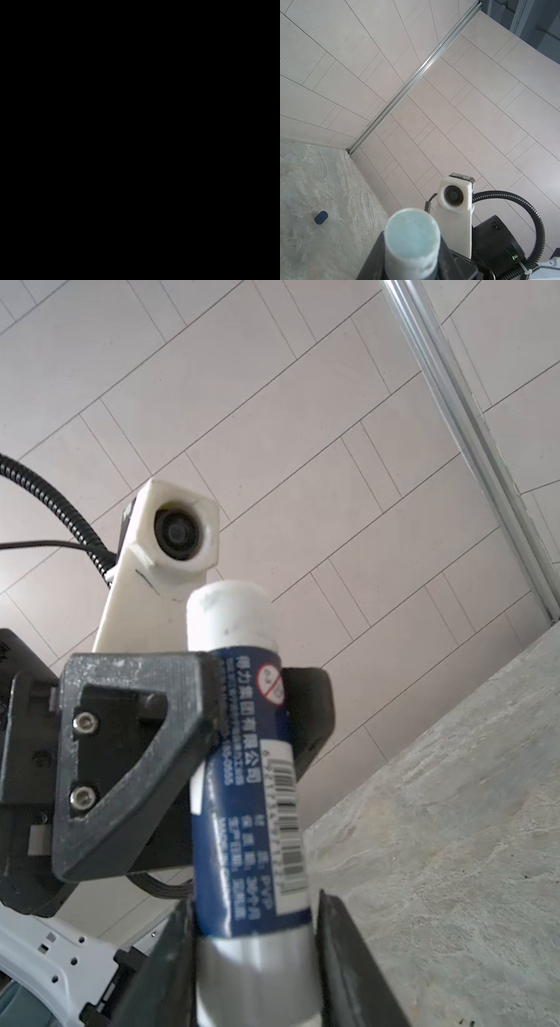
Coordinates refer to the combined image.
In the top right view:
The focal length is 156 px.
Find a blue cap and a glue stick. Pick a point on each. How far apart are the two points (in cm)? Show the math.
Blue cap: pixel (321, 217), depth ≈ 44.0 cm
Glue stick: pixel (412, 233), depth ≈ 6.8 cm
Gap across the image ≈ 28.3 cm
Depth gap = 44.0 - 6.8 = 37.2 cm
Straight-line distance = sqrt(gap across the image^2 + depth gap^2) = sqrt(28.3^2 + 37.2^2) = 46.7 cm
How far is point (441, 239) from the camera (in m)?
0.09
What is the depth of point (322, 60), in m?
0.50
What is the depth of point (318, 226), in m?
0.44
